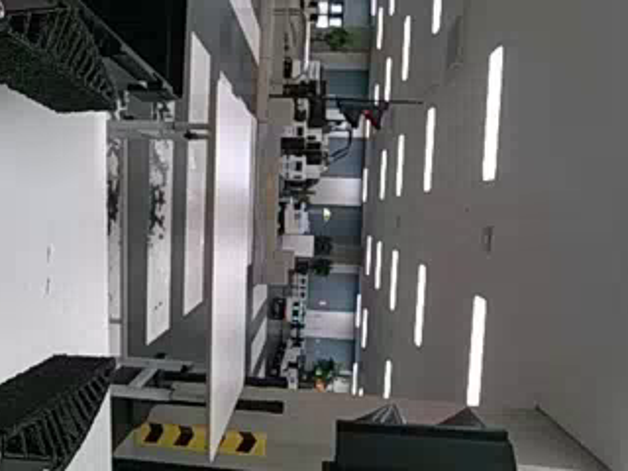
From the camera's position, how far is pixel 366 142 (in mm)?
13115

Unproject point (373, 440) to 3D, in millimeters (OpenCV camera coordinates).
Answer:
(247, 860, 1809)

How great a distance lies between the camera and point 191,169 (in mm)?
3358

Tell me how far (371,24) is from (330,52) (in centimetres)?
139.0

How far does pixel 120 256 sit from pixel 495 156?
3.57m

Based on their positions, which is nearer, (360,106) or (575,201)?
(575,201)

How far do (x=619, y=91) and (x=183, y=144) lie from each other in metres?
2.77

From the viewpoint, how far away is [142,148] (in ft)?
7.98

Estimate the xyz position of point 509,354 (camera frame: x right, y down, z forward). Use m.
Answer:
(1.645, 1.009, 3.764)

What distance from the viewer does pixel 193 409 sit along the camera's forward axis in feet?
8.62

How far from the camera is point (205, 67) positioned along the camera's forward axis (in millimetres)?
3631

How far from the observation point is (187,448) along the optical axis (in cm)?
250.1

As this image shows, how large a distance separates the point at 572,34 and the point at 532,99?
0.59m

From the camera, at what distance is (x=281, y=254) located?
27.981 ft

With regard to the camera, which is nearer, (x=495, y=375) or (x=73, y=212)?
(x=73, y=212)

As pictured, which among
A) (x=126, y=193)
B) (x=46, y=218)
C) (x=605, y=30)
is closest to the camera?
(x=46, y=218)

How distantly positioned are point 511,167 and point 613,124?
133.3cm

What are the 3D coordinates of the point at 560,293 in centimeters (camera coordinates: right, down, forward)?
(166.9, 39.5, 305.1)

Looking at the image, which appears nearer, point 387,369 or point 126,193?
point 126,193

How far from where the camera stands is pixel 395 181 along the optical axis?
31.118 feet

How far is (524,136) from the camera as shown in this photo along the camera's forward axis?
12.071 feet

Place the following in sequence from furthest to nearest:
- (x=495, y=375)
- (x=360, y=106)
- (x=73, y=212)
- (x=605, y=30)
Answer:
(x=360, y=106)
(x=495, y=375)
(x=605, y=30)
(x=73, y=212)

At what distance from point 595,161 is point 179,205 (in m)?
2.75
